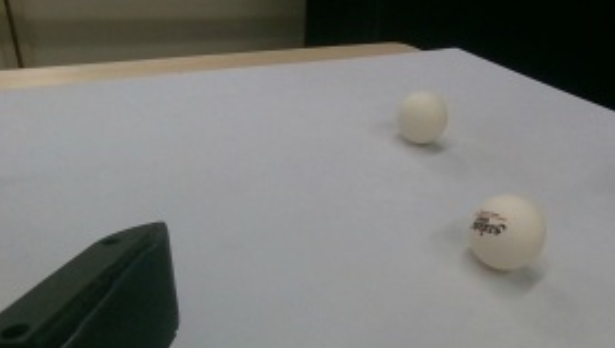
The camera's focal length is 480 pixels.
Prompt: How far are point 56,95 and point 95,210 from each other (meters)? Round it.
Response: 0.15m

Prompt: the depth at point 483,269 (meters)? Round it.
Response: 0.25m

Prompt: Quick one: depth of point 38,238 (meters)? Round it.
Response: 0.23m

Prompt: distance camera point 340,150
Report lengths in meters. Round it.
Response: 0.35m

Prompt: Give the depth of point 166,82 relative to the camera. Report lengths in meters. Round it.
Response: 0.42m

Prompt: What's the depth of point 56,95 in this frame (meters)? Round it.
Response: 0.37m

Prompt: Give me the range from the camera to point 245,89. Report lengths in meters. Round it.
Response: 0.42m

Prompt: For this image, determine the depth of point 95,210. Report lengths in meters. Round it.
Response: 0.26m

